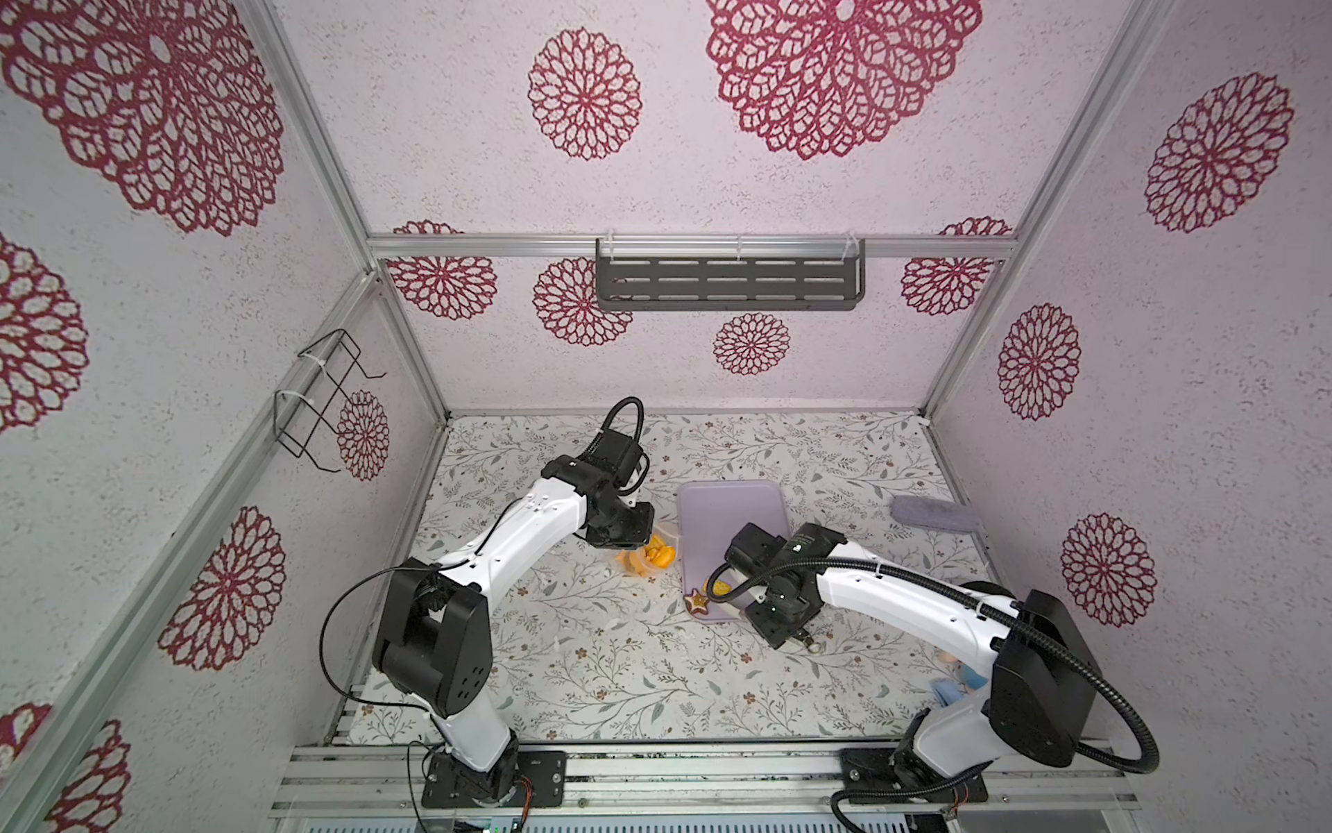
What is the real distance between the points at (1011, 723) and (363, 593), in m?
0.582
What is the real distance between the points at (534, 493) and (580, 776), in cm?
46.8
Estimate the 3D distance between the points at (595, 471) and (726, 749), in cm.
48.7
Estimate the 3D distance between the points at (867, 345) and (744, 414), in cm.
31.3
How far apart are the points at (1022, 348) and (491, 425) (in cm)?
112.0
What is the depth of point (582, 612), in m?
0.926
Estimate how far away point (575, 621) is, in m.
0.913
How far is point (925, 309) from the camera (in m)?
1.084
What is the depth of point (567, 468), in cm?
63.2
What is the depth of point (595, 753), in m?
0.786
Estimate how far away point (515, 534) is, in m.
0.531
